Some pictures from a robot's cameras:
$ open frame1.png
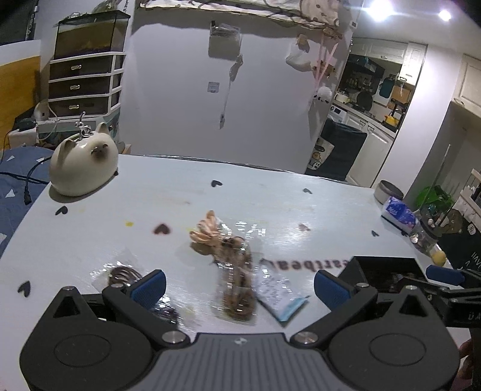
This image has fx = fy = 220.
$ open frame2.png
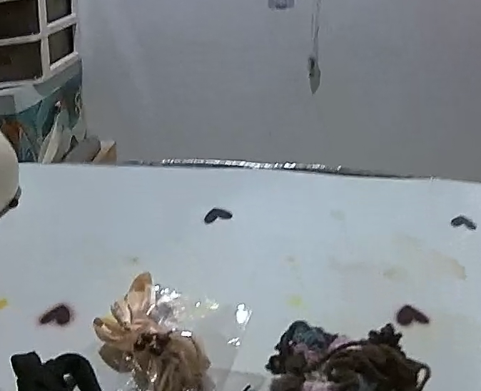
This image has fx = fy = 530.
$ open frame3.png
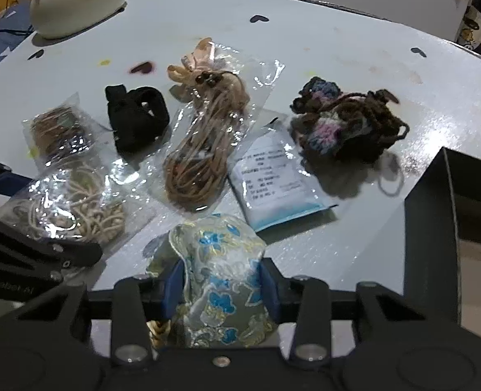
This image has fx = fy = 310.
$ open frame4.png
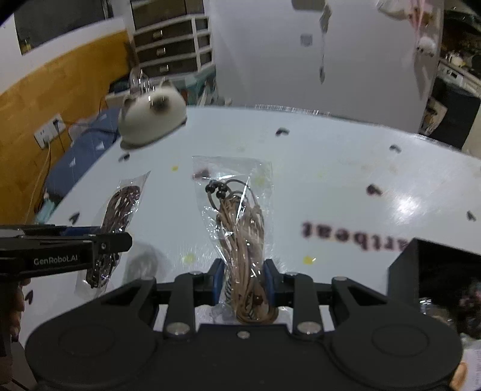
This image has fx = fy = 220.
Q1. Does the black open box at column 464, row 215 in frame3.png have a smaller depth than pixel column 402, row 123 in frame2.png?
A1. Yes.

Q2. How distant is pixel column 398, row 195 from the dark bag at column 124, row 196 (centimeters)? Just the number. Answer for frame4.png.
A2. 39.4

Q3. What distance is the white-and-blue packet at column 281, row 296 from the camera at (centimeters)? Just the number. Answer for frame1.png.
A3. 32.7

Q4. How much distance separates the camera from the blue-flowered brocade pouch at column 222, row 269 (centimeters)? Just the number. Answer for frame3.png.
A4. 12.0

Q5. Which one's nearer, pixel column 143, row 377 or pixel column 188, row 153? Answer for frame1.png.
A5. pixel column 143, row 377

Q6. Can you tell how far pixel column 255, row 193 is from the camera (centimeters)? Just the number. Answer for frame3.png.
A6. 23.3

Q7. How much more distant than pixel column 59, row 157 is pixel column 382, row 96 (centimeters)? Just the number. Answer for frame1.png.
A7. 190.2

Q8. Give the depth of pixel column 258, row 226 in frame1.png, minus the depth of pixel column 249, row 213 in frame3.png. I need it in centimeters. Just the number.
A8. 22.6

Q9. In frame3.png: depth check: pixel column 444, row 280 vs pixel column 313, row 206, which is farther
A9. pixel column 313, row 206

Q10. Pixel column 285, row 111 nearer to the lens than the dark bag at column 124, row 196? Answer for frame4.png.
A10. No.

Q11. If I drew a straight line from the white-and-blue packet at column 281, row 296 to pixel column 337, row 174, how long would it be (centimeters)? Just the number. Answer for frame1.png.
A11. 144.9

